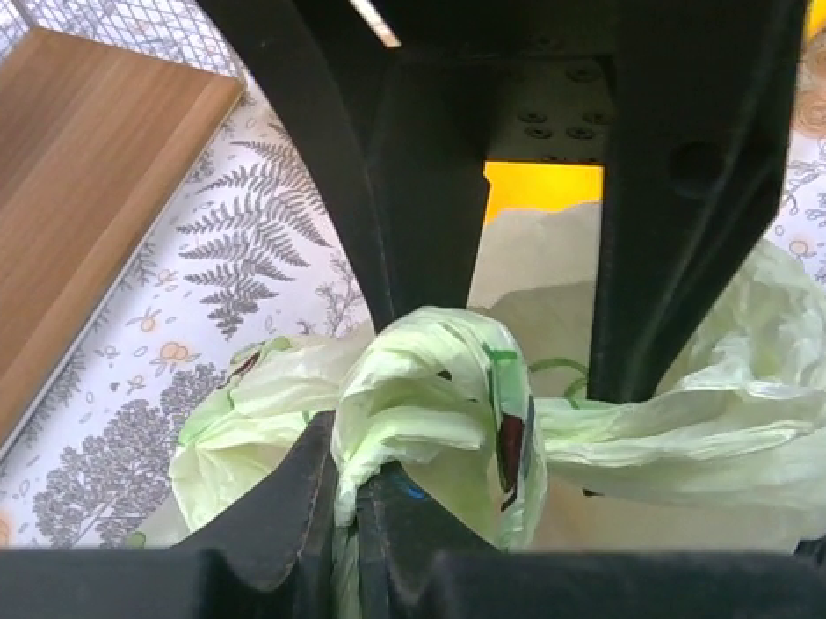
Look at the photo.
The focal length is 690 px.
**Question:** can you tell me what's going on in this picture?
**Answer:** a black gripper is close up against a crumpled, pale green plastic bag, over a white surface printed with ferns and other plants.

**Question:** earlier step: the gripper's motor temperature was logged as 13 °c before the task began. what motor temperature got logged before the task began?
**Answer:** 13 °c

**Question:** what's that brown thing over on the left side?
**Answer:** it looks like a flat wooden board with a visible grain.

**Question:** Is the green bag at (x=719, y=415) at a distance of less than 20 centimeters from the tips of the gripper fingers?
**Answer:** yes

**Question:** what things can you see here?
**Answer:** a pale green plastic bag, black gripper parts, a wooden board, some wire mesh, something yellow and a white surface with a plant print.

